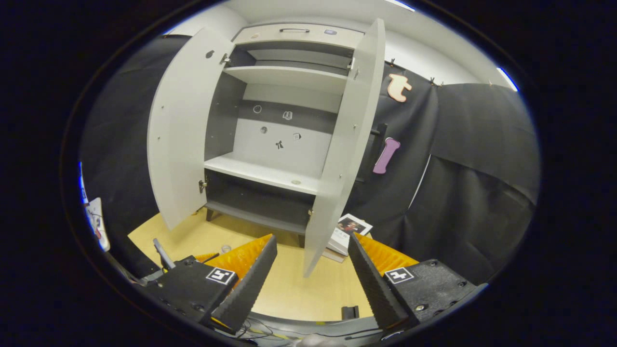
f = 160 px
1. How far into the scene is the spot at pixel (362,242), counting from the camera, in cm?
Approximately 12.3cm
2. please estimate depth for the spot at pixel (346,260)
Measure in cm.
Approximately 62.6cm
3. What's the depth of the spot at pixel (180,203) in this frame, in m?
Approximately 0.393m
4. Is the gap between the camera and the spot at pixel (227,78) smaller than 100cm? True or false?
True
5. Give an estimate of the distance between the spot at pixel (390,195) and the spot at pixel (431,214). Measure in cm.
Approximately 38.8cm
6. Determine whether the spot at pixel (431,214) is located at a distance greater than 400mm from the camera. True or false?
True
